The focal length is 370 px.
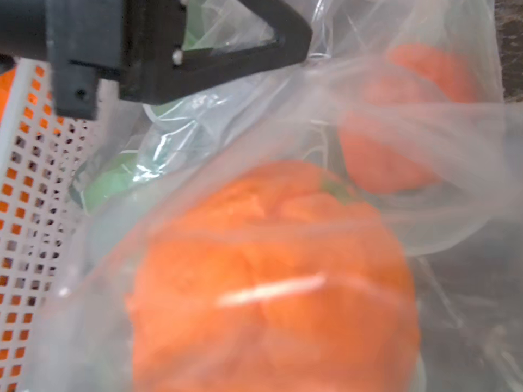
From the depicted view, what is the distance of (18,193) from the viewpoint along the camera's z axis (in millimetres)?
243

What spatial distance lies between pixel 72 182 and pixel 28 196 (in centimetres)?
4.7

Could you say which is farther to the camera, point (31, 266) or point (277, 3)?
point (31, 266)

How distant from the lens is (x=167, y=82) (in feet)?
0.499

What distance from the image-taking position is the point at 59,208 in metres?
0.281

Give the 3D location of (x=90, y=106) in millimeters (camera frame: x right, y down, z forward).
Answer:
(-56, -28, 124)

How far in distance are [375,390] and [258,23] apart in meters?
0.152

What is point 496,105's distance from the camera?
0.211m

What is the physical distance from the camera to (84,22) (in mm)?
112

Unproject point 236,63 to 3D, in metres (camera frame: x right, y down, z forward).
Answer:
(-0.011, -0.056, 0.167)

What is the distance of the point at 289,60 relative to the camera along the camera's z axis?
176 mm

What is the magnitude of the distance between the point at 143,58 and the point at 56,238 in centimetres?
19.4

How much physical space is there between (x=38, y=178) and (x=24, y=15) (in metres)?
0.160

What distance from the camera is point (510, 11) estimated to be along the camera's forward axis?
0.231 metres

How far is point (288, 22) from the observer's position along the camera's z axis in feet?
0.548

